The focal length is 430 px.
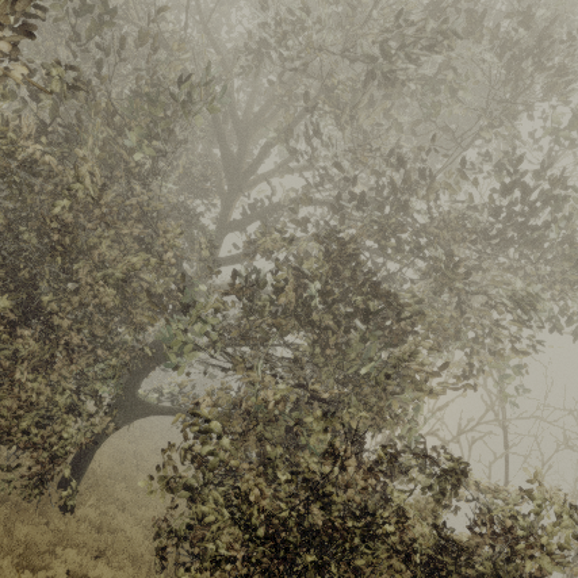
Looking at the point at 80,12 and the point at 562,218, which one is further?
the point at 562,218

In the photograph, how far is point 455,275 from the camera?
6.68 metres

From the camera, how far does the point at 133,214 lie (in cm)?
694

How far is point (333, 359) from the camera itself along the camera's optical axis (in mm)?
6030

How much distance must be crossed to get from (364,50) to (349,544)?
20.7ft

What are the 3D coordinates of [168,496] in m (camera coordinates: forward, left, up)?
(12.41, 3.69, -6.30)

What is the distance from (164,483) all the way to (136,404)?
354 cm

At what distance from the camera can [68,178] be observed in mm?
5710

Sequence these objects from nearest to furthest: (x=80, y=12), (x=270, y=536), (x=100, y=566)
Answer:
(x=270, y=536), (x=80, y=12), (x=100, y=566)

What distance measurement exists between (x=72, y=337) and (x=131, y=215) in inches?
87.5

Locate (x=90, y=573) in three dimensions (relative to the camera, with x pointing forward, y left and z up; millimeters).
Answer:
(6457, 3265, -4666)

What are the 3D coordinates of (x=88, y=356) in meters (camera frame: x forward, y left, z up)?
(7.16, 3.55, -1.20)

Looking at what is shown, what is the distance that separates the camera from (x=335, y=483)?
3961mm

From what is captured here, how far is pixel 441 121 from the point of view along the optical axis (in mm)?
12473

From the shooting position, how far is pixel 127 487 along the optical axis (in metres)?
11.0

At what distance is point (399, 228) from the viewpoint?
7042 millimetres

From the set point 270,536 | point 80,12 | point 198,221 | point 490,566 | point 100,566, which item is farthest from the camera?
point 198,221

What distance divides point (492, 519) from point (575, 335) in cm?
544

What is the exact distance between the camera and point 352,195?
7.54m

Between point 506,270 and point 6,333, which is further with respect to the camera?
point 506,270

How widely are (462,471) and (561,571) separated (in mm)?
978

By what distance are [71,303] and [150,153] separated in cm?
247

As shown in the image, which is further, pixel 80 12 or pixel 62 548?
pixel 62 548
